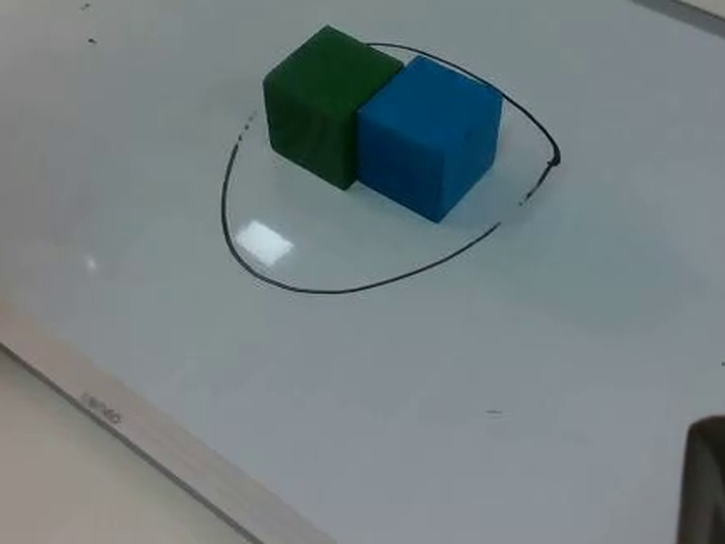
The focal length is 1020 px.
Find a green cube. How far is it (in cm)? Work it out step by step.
Position in the image: (318, 89)
Edges: (295, 162), (348, 36)
Size in pixels = sqrt((348 - 295)^2 + (162 - 36)^2) = 137 px
Actual size: about 6.7 cm
Distance = focal length * actual size / size in pixels = 1020 * 6.7 / 137 = 49.9 cm
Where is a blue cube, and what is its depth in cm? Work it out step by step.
Position in the image: (430, 126)
Edges: (391, 199), (459, 73)
Size in pixels = sqrt((459 - 391)^2 + (199 - 73)^2) = 143 px
Actual size: about 6.8 cm
Distance = focal length * actual size / size in pixels = 1020 * 6.8 / 143 = 48.5 cm
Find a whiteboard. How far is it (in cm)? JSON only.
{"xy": [470, 420], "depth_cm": 42.3}
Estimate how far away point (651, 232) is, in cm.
49.0
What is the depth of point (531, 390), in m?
0.432
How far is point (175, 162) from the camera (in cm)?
52.2
